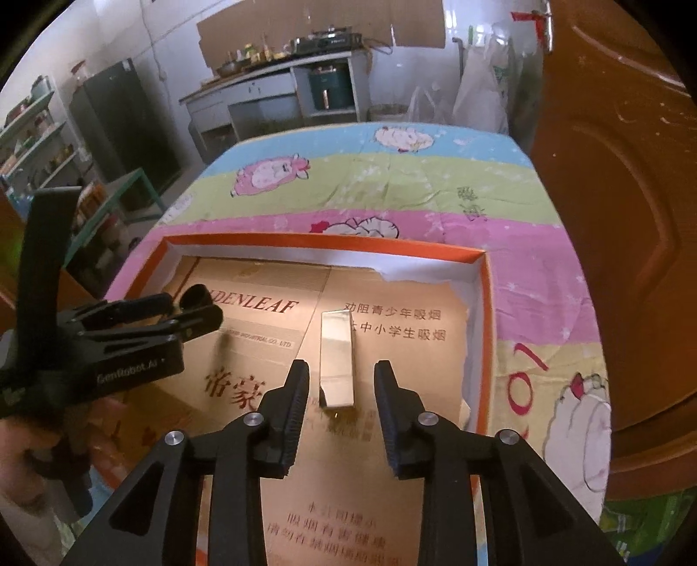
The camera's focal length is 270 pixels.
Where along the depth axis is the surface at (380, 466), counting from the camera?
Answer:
~0.123 m
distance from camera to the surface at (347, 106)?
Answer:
~1.267 m
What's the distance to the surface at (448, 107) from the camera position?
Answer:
~1.003 m
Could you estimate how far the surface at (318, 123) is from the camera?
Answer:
~1.371 m
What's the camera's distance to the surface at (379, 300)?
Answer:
~0.181 m
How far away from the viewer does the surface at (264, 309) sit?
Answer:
~0.193 m
